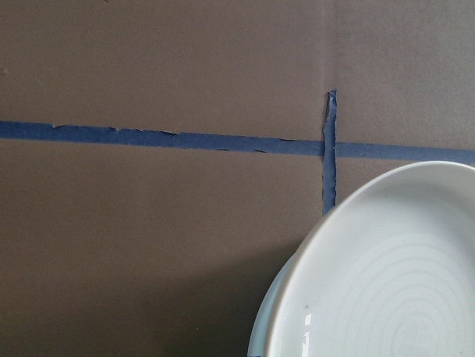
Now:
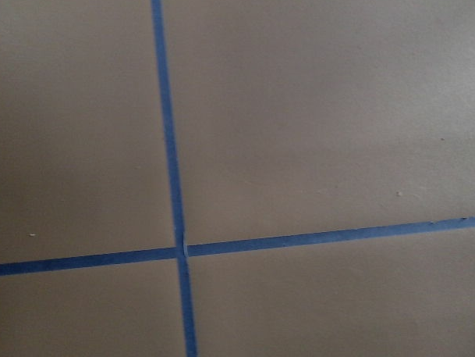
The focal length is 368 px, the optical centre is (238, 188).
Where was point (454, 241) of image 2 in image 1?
[73, 163]
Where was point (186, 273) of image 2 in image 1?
out of view
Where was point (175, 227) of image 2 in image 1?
out of view
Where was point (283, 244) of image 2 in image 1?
out of view
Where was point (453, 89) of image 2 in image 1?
out of view
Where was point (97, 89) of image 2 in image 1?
out of view
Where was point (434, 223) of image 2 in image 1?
[44, 127]
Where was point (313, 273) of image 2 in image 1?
out of view
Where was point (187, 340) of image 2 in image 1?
out of view
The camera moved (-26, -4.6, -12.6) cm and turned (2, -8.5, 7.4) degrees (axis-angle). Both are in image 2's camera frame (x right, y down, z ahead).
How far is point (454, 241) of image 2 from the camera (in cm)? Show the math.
Same point in image 1: (73, 163)
Lens distortion: small
With the camera's turn undone = (73, 163) rotated by (-2, 8.5, -7.4) degrees = (134, 194)
Parallax in x = 134 - 454 = -320 px
Pixels from centre = 134 - 238 = -104 px
Depth = (focal length × move right - pixels from centre × move ahead) / parallax = (368 × (-26) - (-104) × (-12.6)) / (-320) = (-9568 - 1310.4) / (-320) = -10878.4 / (-320) = 34.0 cm
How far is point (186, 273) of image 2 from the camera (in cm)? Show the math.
Same point in image 1: out of view, so can't triangulate
Depth by eye ≈ 32.7 cm
